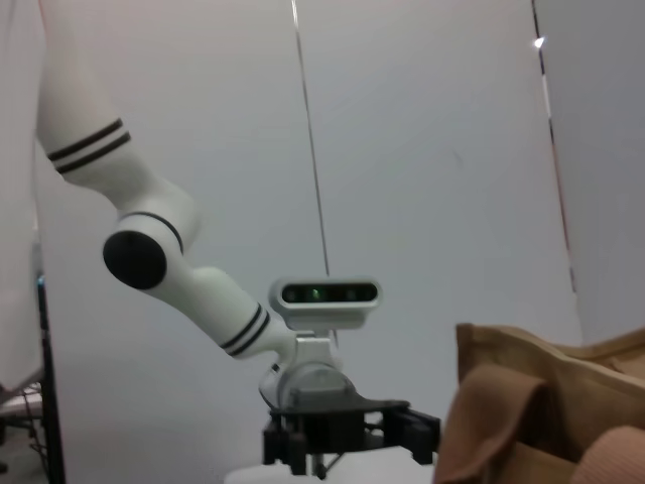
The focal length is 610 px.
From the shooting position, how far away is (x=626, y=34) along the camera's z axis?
930 millimetres

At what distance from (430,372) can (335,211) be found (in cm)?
32.7

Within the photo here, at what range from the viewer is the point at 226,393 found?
94.4 cm

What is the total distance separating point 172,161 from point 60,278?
9.34 inches

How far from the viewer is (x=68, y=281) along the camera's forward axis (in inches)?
35.20

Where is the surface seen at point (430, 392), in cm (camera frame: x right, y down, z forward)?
(17.6, 26.0, 106.1)

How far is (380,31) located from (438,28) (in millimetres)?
108

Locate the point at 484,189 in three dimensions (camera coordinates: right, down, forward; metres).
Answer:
(0.277, -0.096, 1.092)

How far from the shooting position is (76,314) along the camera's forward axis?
89.6 centimetres

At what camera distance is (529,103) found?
1.114 metres

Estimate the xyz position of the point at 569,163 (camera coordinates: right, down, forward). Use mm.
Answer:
(429, -141, 1096)

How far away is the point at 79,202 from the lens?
2.948ft

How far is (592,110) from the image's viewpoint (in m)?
1.025

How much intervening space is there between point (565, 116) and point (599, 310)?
0.347 metres

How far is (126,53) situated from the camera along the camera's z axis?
938mm

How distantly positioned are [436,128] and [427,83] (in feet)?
0.259

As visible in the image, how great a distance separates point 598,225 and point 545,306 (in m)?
0.172

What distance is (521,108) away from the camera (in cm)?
111.0
